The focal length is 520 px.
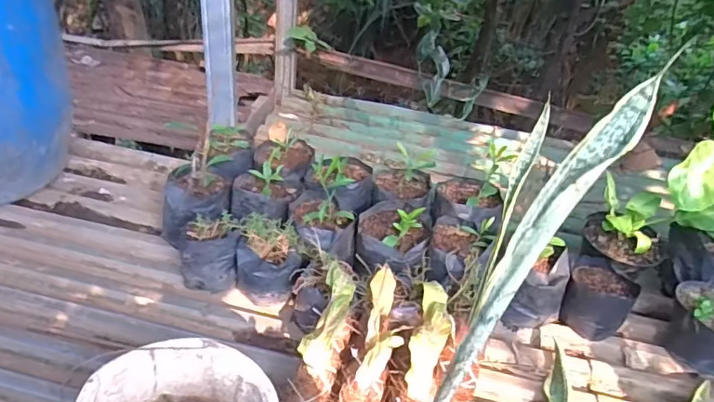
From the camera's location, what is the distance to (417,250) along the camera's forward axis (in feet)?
3.517

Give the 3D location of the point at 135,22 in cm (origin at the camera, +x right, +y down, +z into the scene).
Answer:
(-92.4, -74.2, 217.5)

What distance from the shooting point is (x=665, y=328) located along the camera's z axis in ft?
3.424

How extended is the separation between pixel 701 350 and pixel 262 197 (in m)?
0.892

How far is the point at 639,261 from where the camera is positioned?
43.73 inches

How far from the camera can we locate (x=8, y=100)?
1068 millimetres

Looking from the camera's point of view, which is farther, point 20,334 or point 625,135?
point 20,334

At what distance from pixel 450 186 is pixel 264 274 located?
490 millimetres

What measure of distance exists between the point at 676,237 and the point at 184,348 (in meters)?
1.028

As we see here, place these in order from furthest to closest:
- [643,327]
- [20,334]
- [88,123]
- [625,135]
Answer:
[88,123], [643,327], [20,334], [625,135]

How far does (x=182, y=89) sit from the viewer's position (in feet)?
6.012

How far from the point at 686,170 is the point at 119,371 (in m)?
1.062

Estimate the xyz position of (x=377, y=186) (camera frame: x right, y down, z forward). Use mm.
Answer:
(47, -32, 1167)

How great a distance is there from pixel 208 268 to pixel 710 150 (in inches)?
39.67

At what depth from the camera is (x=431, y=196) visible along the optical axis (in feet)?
3.878

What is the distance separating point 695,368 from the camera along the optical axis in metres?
0.994

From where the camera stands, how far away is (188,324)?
1.015 metres

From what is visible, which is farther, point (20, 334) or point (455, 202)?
point (455, 202)

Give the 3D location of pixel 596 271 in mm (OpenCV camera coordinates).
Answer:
(494, 145, 1077)

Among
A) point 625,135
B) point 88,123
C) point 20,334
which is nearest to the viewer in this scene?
point 625,135

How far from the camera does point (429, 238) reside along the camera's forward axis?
3.589ft

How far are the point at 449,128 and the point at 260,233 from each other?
0.981m
